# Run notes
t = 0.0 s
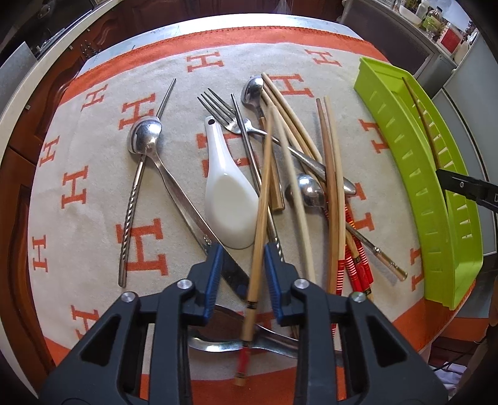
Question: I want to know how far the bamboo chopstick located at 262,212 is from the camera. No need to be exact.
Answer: 134 millimeters

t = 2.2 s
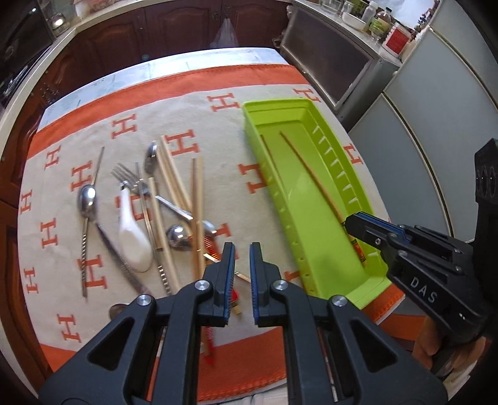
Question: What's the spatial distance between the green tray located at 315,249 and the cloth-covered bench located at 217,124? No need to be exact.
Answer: 228 millimeters

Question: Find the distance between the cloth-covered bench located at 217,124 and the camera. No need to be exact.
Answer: 280 millimeters

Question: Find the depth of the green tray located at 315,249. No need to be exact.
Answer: 229 millimeters

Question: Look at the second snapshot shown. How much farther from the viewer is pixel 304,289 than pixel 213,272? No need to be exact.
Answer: 118 millimeters

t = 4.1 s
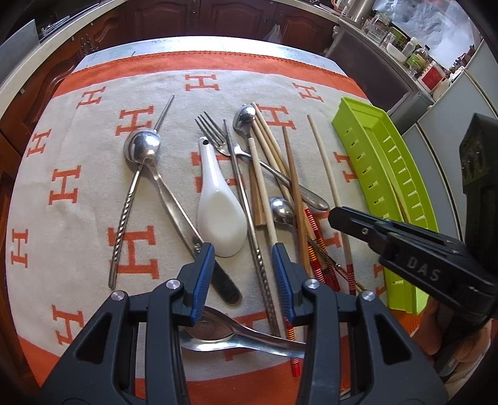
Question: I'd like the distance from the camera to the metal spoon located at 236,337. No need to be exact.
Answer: 122 millimeters

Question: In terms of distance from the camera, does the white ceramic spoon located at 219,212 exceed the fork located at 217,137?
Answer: no

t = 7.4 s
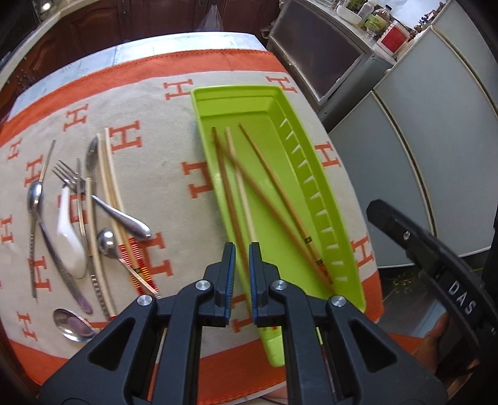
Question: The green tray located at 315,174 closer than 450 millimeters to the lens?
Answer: yes

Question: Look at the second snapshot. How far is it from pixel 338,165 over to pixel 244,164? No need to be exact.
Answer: 136 millimeters

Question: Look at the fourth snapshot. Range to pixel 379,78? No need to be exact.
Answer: 435 millimeters

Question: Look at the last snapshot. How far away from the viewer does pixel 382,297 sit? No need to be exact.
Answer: 212 millimeters

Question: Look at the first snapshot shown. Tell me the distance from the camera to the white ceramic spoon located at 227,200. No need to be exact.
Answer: 132 millimeters

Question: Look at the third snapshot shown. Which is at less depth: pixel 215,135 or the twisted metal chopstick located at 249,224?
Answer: the twisted metal chopstick located at 249,224

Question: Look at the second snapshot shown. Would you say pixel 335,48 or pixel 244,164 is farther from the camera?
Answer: pixel 335,48

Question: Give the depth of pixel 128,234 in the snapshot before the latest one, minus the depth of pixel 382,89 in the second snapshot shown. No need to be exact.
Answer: -352 millimeters

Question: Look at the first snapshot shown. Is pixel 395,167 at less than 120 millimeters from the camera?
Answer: no

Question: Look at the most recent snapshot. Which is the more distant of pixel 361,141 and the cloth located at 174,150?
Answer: pixel 361,141

